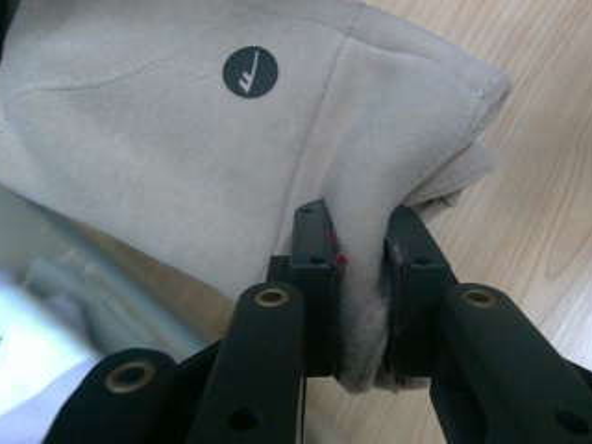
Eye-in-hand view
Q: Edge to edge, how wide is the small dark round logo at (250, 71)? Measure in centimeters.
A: 2 centimeters
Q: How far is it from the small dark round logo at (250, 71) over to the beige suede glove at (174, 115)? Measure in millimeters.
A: 28 millimeters
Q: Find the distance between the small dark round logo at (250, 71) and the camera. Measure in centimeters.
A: 13 centimeters
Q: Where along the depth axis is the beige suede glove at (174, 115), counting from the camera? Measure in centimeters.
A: 13 centimeters
